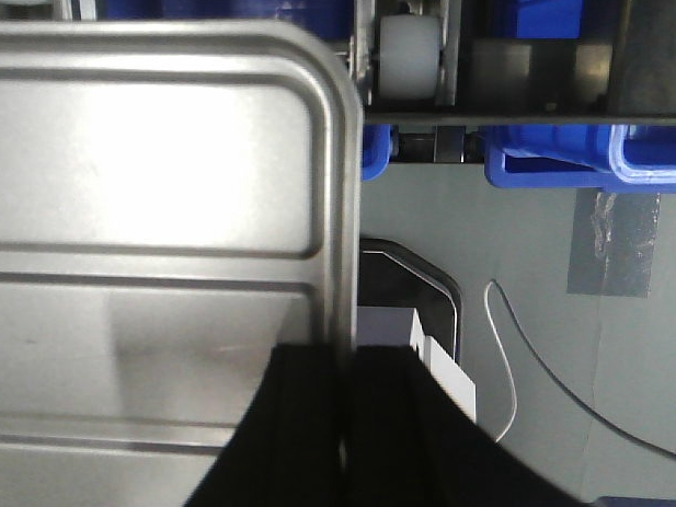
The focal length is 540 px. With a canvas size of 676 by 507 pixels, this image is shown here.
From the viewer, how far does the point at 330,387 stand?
97 mm

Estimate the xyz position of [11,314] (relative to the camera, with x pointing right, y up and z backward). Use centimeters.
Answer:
(-7.3, -1.4, -12.2)

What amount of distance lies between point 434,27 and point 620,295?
2.762 feet

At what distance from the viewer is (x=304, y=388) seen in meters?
0.093

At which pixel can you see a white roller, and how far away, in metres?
[408, 54], 0.224 metres

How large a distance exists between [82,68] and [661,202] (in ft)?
3.273

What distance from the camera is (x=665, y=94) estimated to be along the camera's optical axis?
20.3cm

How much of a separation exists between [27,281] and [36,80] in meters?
0.043

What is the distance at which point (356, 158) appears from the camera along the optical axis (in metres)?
0.113

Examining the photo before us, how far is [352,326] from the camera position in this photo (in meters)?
0.116

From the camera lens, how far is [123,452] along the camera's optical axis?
12.8 centimetres

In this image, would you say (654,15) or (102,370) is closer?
(102,370)

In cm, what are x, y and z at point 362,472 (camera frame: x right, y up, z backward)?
(0.3, -3.1, -7.8)

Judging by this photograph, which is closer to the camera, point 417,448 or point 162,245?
point 417,448

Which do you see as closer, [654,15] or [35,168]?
[35,168]

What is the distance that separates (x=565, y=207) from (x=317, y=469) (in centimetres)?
93.4

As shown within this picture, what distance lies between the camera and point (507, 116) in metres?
0.228

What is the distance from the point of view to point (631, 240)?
3.028 feet
